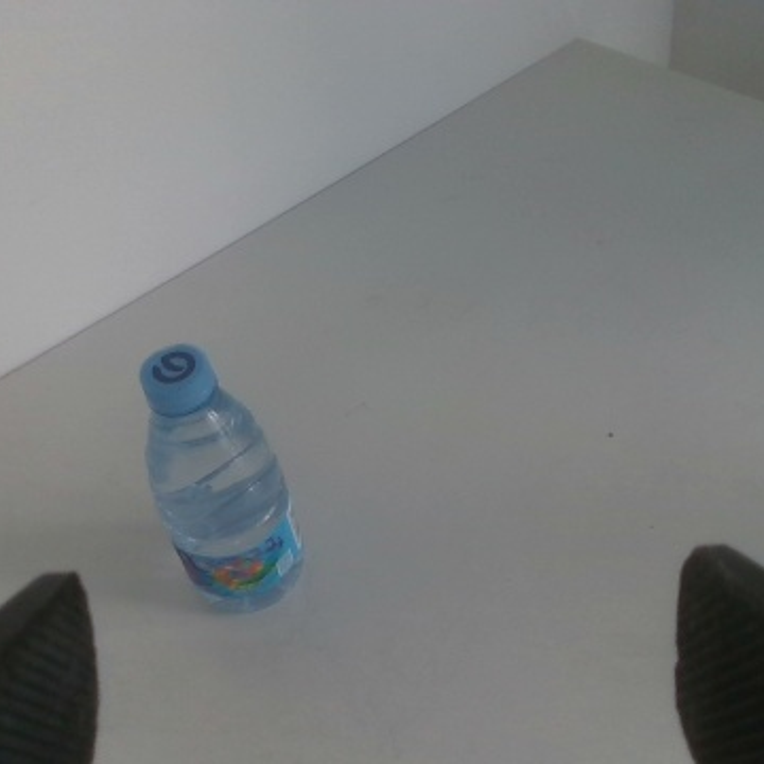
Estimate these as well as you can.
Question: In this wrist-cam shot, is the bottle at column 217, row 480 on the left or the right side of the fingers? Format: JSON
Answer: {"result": "left"}

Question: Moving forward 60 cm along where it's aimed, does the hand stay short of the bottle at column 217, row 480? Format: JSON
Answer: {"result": false}

